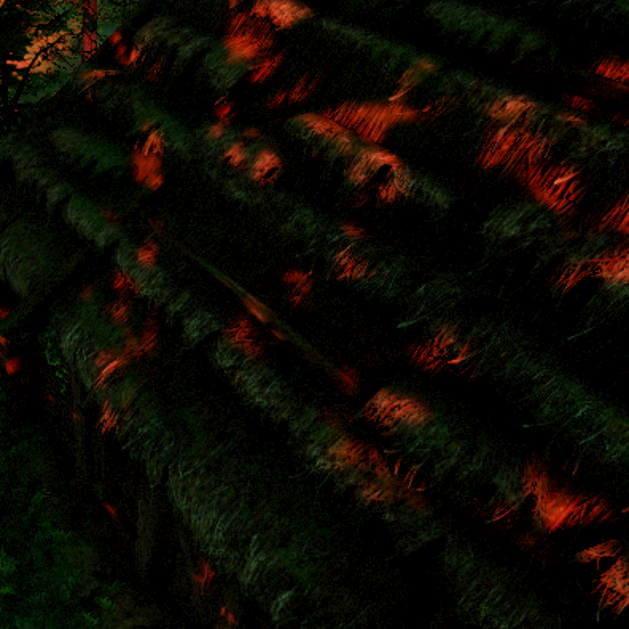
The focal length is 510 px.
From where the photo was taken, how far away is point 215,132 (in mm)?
4572

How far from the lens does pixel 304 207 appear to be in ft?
13.2

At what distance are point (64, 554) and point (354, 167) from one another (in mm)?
5861

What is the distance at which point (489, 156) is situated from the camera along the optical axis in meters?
3.71

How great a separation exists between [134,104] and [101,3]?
3300 centimetres

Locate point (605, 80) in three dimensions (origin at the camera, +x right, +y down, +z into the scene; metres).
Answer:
(1.99, -1.60, 3.64)

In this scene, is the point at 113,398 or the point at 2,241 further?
the point at 2,241

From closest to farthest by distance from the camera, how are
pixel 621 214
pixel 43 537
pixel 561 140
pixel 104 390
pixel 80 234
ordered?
pixel 621 214 → pixel 561 140 → pixel 104 390 → pixel 80 234 → pixel 43 537

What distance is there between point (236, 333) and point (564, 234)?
7.47 ft

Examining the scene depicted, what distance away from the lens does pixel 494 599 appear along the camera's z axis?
2.65 m

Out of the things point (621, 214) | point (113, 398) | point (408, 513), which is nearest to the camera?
point (408, 513)

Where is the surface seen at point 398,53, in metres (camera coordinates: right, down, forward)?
(0.66, -2.08, 4.17)

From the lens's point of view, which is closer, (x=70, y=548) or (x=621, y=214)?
(x=621, y=214)

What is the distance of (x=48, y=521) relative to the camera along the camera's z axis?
21.0 ft

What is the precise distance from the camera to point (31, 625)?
5524mm

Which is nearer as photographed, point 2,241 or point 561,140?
point 561,140

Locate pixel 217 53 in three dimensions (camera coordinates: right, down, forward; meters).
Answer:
(-0.93, -2.46, 4.88)

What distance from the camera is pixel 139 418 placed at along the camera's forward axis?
3747mm

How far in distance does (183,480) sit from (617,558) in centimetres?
267

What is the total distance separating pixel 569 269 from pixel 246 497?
252 centimetres

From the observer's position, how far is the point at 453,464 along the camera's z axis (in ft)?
9.45

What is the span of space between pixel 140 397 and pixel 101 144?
267cm

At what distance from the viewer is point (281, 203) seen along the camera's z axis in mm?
4076
